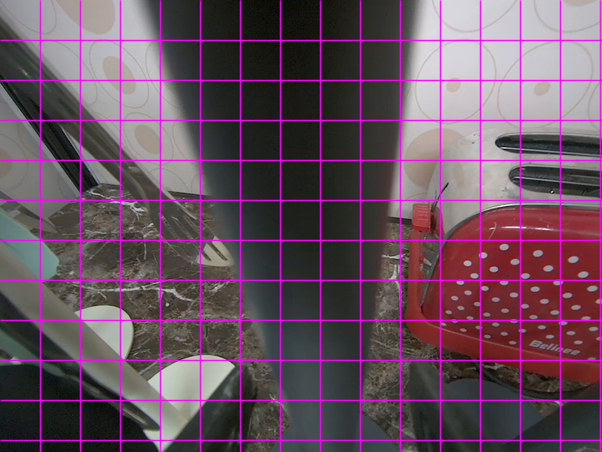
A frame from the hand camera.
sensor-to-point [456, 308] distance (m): 0.262
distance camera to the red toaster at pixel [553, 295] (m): 0.208
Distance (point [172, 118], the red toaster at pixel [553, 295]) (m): 0.609
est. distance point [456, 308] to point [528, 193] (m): 0.123
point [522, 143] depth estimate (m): 0.249
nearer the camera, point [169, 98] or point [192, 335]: point [192, 335]
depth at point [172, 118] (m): 0.537
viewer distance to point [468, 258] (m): 0.221
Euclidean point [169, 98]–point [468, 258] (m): 0.535
